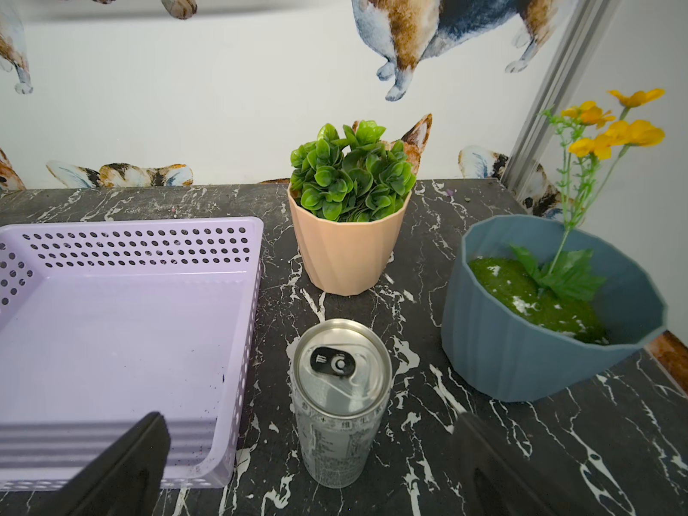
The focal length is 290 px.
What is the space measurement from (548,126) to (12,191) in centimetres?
105.2

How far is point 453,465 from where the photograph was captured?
259 millimetres

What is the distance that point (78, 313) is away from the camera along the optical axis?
0.333 m

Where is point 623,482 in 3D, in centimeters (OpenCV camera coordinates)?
(22.6, 17.1, 26.3)

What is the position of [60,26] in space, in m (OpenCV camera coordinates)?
(-0.449, -0.343, 0.411)

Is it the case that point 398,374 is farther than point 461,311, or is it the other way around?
point 398,374

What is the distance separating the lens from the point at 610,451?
279 millimetres

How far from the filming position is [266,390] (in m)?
0.289

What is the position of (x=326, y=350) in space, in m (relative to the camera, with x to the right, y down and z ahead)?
(-0.011, 0.049, 0.164)

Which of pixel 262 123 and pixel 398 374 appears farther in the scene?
pixel 262 123

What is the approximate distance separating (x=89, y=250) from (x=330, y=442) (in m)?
0.400

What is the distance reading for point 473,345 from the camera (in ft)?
0.869

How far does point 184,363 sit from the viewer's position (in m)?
0.300

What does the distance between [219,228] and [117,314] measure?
0.547ft

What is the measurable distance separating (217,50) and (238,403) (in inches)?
19.63

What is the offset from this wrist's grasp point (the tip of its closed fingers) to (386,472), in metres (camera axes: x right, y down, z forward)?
(0.046, 0.119, 0.157)

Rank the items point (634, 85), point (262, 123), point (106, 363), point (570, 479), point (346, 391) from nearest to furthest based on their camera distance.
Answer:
point (346, 391) → point (570, 479) → point (106, 363) → point (634, 85) → point (262, 123)

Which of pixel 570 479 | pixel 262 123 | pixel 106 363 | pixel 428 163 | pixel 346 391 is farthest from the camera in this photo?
pixel 428 163

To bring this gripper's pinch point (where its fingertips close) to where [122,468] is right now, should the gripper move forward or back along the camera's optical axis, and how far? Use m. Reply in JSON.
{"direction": "back", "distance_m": 0.030}

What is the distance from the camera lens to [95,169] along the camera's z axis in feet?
1.816

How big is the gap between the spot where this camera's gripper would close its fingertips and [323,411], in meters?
0.054

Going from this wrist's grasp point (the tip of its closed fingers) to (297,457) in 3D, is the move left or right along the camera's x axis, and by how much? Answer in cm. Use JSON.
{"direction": "left", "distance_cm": 3.2}

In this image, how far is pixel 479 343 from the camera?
257mm

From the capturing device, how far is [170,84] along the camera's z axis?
0.476 meters

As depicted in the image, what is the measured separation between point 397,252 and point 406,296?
0.079m

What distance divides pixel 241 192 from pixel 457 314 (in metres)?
0.441
